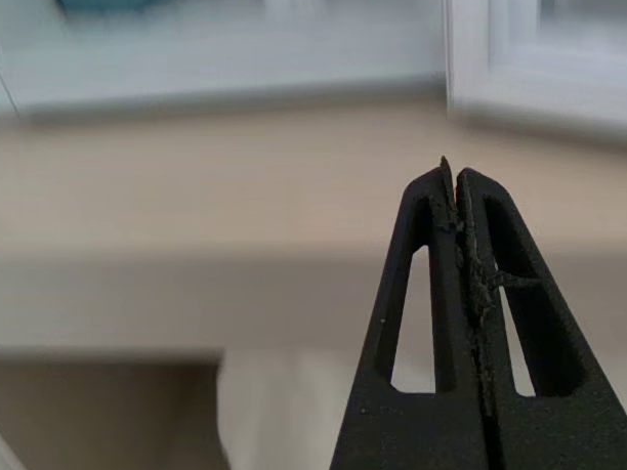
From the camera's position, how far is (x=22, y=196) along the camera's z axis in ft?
1.51

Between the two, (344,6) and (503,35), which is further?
(344,6)

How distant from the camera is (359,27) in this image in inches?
19.20

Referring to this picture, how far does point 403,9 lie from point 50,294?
315 mm

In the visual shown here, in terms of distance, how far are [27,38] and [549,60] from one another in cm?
38.4

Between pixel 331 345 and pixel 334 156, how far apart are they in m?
0.12

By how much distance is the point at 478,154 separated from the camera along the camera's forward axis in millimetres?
425

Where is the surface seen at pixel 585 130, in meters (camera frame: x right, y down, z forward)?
(0.178, -0.069, 0.414)

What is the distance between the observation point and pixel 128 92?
514 mm

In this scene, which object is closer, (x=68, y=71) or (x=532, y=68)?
(x=532, y=68)

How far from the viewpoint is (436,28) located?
46.0 cm

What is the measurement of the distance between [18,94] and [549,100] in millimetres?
387

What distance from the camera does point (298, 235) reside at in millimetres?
390

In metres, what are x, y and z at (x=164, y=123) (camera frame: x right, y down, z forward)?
(-0.109, -0.084, 0.513)

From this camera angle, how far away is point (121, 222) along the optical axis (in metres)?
0.42

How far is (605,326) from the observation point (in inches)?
14.76

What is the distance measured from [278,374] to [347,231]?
0.899 ft

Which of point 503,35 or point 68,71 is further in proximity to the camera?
point 68,71

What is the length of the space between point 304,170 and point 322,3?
16.2 centimetres

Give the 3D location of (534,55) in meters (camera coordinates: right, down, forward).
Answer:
(0.139, -0.113, 0.402)

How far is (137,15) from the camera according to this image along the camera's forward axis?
1.781ft
